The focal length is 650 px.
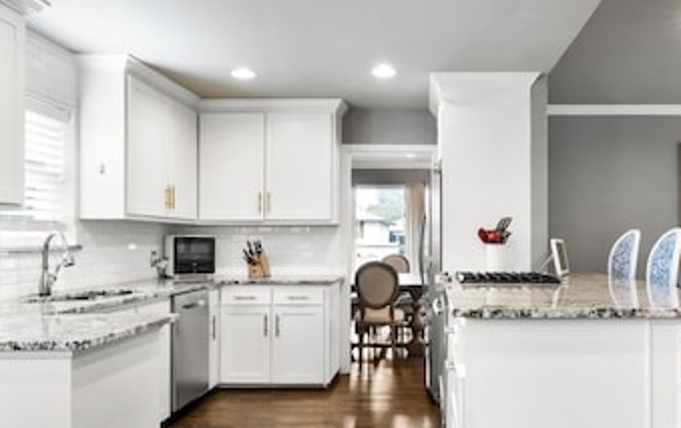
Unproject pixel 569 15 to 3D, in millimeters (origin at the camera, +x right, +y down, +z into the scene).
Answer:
(1154, -999, 3192)

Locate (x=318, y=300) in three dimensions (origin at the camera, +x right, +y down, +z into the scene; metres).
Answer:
(-0.15, 0.67, 5.02)

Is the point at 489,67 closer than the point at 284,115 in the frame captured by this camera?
Yes

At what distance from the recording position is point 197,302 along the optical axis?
4.68 meters

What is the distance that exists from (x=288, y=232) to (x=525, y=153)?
2.20m

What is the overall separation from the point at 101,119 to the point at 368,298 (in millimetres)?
2842

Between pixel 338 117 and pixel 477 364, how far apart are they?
3683 millimetres

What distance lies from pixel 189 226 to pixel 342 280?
52.5 inches

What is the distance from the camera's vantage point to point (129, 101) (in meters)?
4.32

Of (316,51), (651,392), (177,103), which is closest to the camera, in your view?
(651,392)

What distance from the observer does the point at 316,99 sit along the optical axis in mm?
5279

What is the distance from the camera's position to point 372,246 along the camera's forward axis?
9.83m

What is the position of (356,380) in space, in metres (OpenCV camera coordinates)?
(0.15, 1.39, 5.36)

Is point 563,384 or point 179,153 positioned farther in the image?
point 179,153

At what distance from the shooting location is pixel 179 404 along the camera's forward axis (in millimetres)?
4292

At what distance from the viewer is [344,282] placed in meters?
5.44

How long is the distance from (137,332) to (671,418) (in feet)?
5.87

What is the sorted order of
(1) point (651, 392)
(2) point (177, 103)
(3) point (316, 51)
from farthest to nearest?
(2) point (177, 103) → (3) point (316, 51) → (1) point (651, 392)

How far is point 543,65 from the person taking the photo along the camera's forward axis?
160 inches

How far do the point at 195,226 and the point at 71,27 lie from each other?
2.17 meters

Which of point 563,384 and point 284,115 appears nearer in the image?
point 563,384

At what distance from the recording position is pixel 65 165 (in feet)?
13.7

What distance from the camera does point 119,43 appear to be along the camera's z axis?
3991 millimetres
